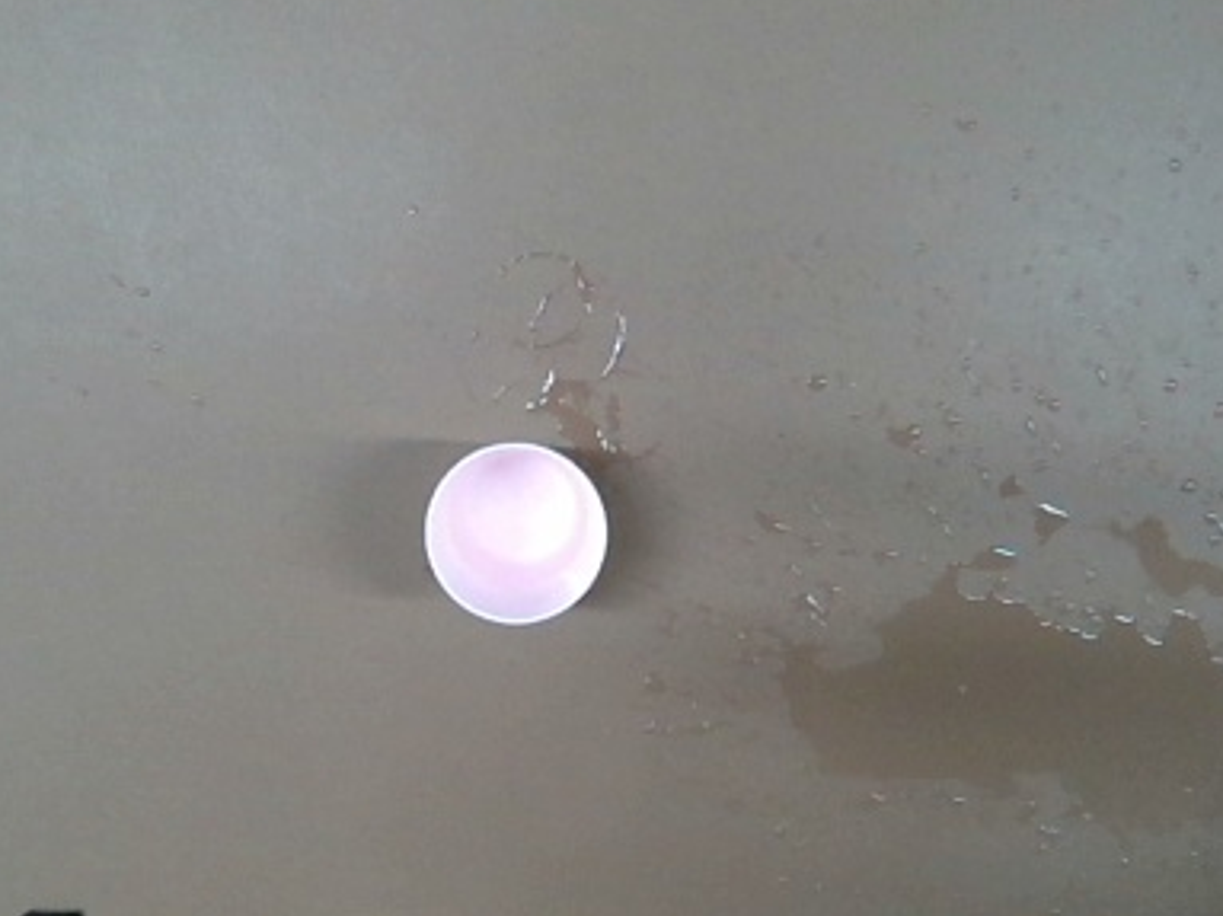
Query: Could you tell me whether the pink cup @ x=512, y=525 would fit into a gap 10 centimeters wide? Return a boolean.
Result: True
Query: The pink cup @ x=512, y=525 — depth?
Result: 57 centimeters.
